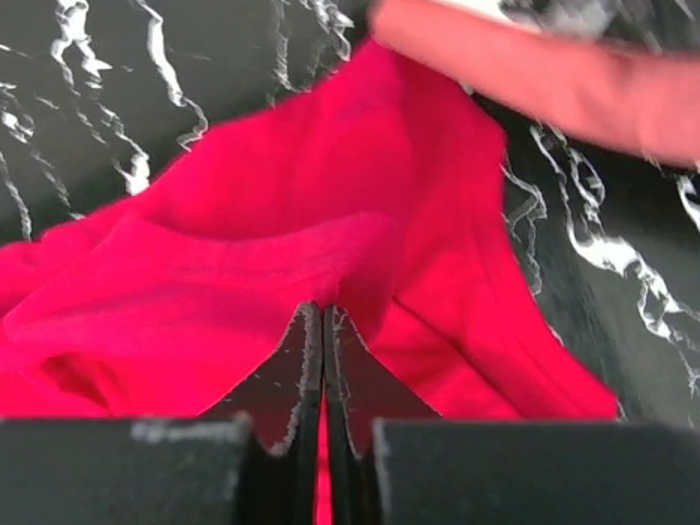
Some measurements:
Q1. So how far away from us is pixel column 154, row 220 in this picture (cm)?
A1. 29.4

Q2. What's the range from the camera to pixel column 684, row 379 (cm)?
A2. 28.4

Q3. how far away is pixel column 120, row 175 from pixel column 261, row 39
Report lengths in cm.
A3. 10.4

Q4. From where this photo was taken, how far away is pixel column 120, row 175 (cm)?
A4. 30.7

Q5. What's the range from the camera to pixel column 621, row 50 (cm)?
A5. 18.2

Q6. Work out how far pixel column 261, row 39 is from the camera's viewpoint. Report lengths in cm.
A6. 30.1

